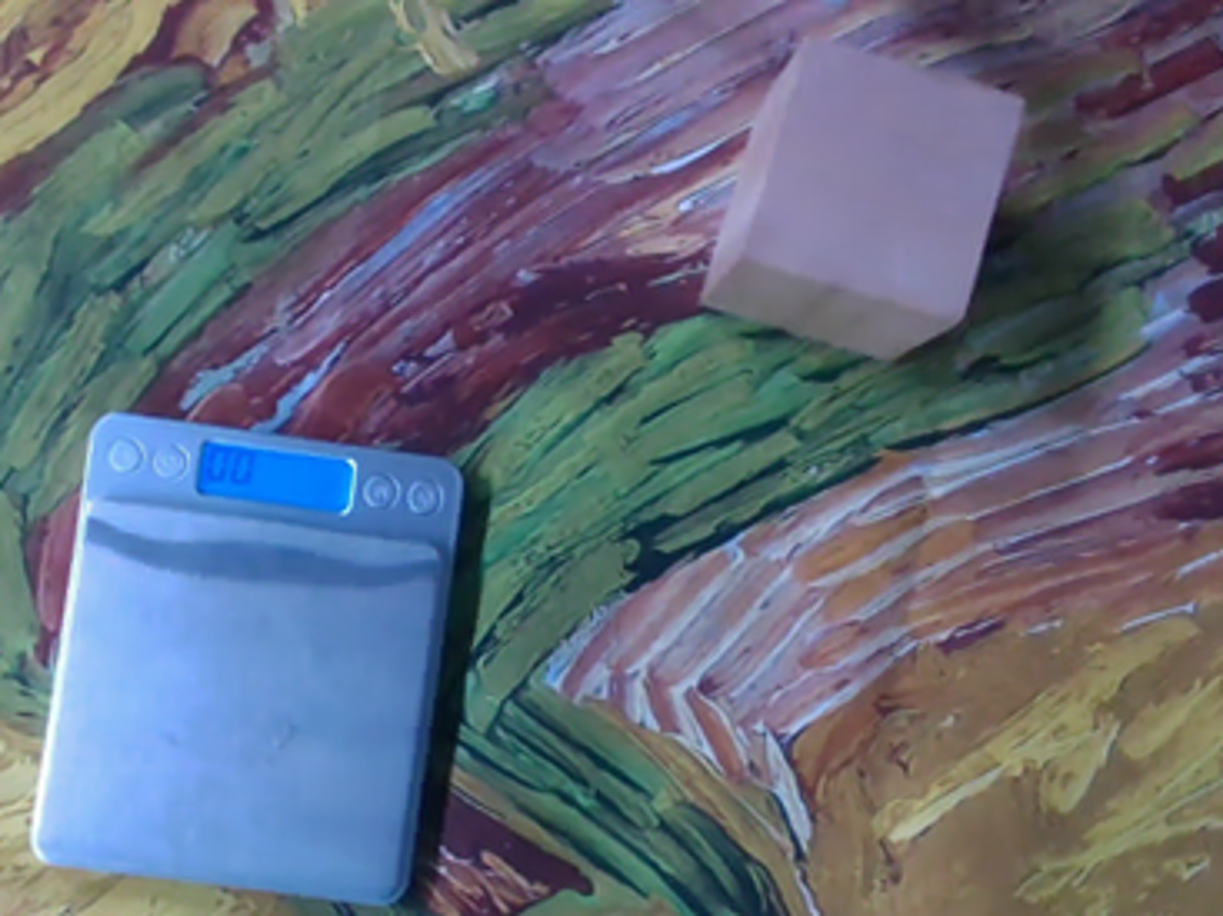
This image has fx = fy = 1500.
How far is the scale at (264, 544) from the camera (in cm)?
41.4
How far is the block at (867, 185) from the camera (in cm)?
39.8
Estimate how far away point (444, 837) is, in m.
0.426
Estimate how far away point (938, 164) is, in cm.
37.7
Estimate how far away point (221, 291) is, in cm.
43.3
